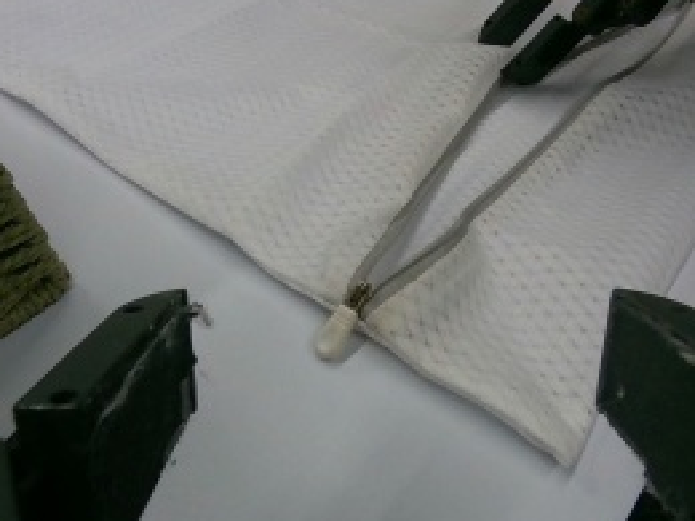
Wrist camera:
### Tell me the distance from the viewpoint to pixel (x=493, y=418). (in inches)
7.5 inches

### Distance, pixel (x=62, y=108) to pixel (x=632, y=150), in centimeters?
29.5 centimeters

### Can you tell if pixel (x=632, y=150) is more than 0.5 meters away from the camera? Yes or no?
No

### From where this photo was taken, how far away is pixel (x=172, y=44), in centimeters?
35.7 centimeters

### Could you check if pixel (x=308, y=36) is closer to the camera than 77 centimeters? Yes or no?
Yes

